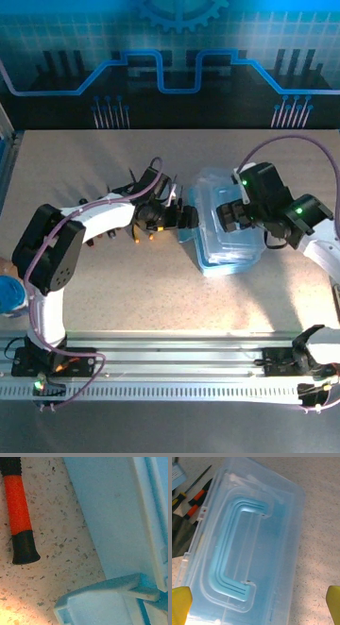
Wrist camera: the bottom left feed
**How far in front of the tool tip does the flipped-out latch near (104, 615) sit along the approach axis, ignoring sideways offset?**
0.008 m.

